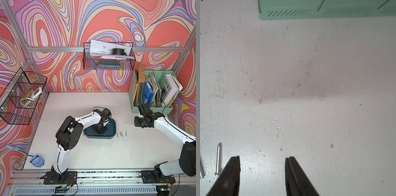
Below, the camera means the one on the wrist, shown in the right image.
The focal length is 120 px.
The distance separating point (223, 193) and the mint green file organizer seen at (351, 4) is roughly 9.0 in.
Point (289, 115) lies at a distance from point (252, 18) of about 6.1 in.
From the look of it, the mint green file organizer seen at (351, 4) is 7.1 in from the camera.
